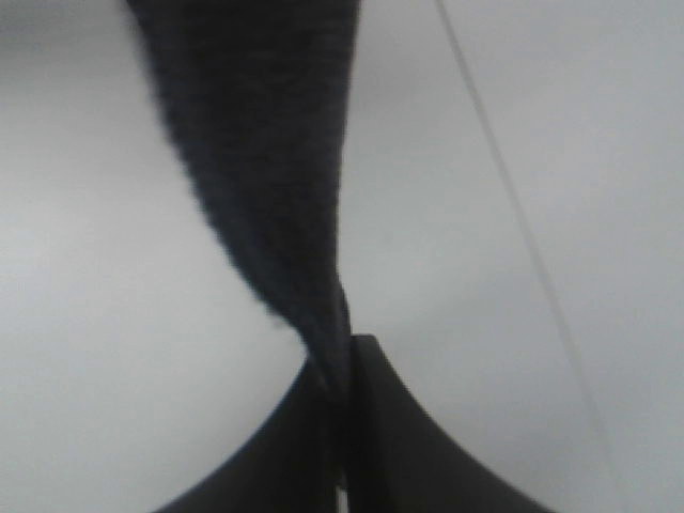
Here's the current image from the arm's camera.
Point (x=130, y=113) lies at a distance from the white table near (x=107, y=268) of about 11.2 cm.
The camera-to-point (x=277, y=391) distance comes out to 40.3 cm.
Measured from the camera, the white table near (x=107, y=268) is 37.4 cm away.
